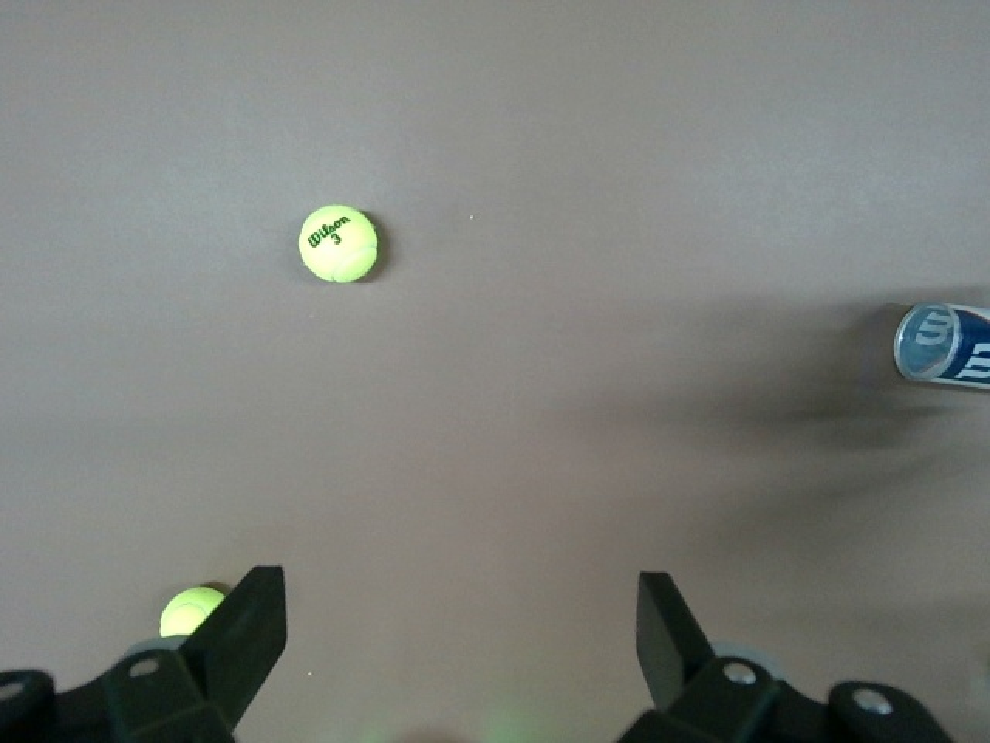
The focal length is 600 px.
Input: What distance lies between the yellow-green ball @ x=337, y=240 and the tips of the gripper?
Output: Estimated at 0.422 metres.
